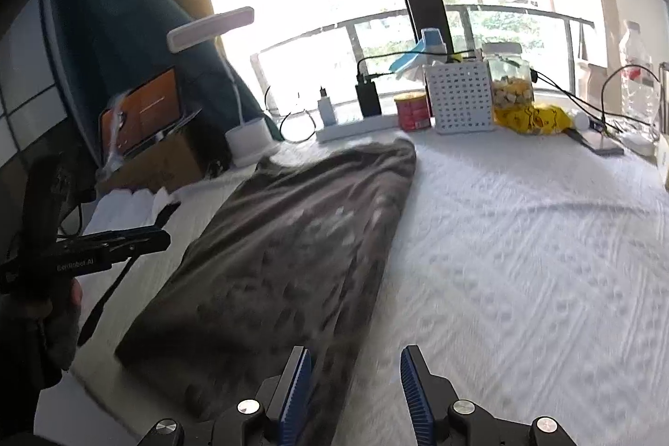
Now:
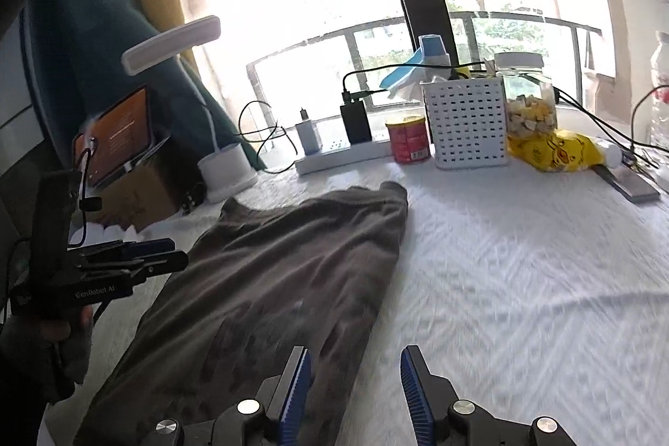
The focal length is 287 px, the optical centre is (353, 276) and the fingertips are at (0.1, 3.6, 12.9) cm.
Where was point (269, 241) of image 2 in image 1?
[304, 181]
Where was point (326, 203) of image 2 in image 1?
[351, 153]
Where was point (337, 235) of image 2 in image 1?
[363, 171]
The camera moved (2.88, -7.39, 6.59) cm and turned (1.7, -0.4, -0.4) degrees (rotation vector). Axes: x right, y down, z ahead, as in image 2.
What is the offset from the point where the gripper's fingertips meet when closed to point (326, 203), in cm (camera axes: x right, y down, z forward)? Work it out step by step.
Same point in image 1: (351, 153)
Lens distortion: too large to triangulate
Depth ≈ 29.2 cm
Right of the camera ≈ -2.8 cm
Down from the camera ≈ -7.6 cm
Offset = (right, down, depth) - fingertips = (-2.8, -7.6, 29.2) - (0.1, 3.6, 12.9) = (-2.9, -11.2, 16.3) cm
Between the fingers? no
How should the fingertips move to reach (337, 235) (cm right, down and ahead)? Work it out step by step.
Same point in image 1: (363, 171)
Lens distortion: too large to triangulate
Depth ≈ 26.7 cm
Right of the camera = (x - centre x) × depth / focal length = (337 - 353) × 26.7 / 287 = -1.5 cm
Down from the camera = (y - centre y) × depth / focal length = (235 - 276) × 26.7 / 287 = -3.8 cm
Offset = (right, down, depth) - fingertips = (-1.5, -3.8, 26.7) - (0.1, 3.6, 12.9) = (-1.6, -7.4, 13.8) cm
Between the fingers? no
